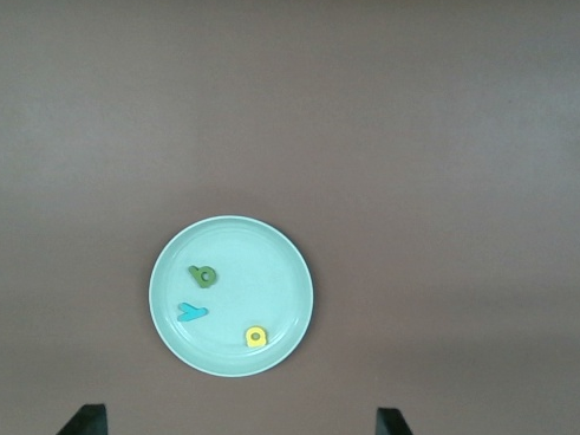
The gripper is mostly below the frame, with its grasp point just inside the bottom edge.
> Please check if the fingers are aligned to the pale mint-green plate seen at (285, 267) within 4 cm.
Yep
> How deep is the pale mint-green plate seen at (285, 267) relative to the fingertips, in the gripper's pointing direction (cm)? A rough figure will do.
40
